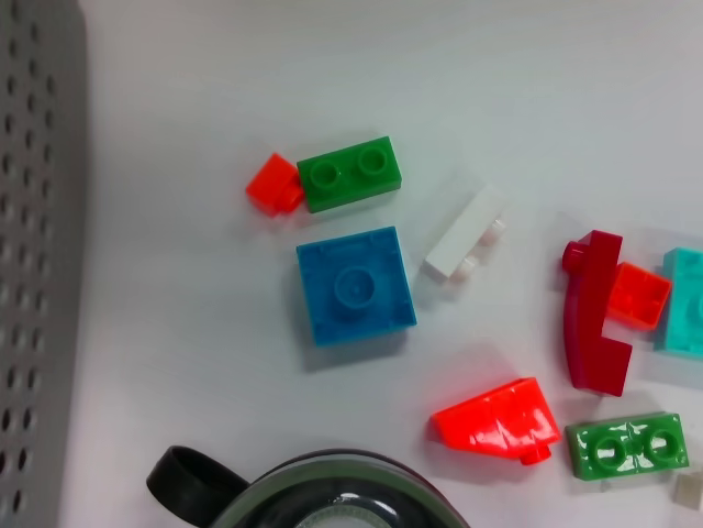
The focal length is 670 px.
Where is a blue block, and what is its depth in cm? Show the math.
Position in the image: (355, 283)
Edges: (305, 297), (405, 276)
Size in the image = √((405 − 305)² + (297 − 276)²) = 102 px
Physical size ≈ 3.2 cm
Distance = focal length × physical size ÷ size in the image = 670 × 3.2 ÷ 102 = 21.0 cm
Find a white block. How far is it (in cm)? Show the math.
Position in the image: (475, 222)
Edges: (438, 272), (504, 196)
Size in the image = √((504 − 438)² + (272 − 196)²) = 101 px
Physical size ≈ 3.2 cm
Distance = focal length × physical size ÷ size in the image = 670 × 3.2 ÷ 101 = 21.2 cm
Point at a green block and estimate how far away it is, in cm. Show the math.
Position in the image: (363, 171)
Edges: (304, 188), (396, 161)
Size in the image = √((396 − 304)² + (188 − 161)²) = 96 px
Physical size ≈ 3.1 cm
Distance = focal length × physical size ÷ size in the image = 670 × 3.1 ÷ 96 = 21.6 cm
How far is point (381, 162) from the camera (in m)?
0.216
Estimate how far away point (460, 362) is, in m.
0.214
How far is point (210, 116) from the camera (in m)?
0.232
